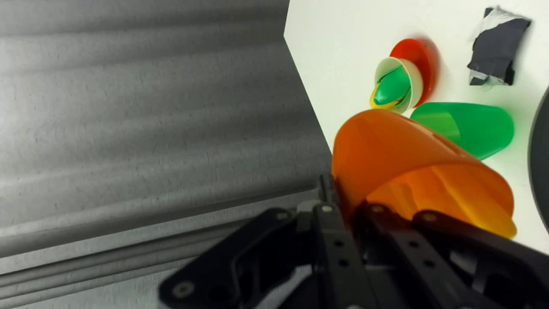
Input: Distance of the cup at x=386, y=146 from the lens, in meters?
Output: 0.141 meters
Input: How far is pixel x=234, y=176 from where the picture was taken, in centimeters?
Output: 110.3 centimeters
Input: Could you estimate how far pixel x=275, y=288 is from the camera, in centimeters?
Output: 11.5 centimeters
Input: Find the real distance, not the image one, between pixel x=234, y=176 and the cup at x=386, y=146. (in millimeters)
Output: 984 millimeters
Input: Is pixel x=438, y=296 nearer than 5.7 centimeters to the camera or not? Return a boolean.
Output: false
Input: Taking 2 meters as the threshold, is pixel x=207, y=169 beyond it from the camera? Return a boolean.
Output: false
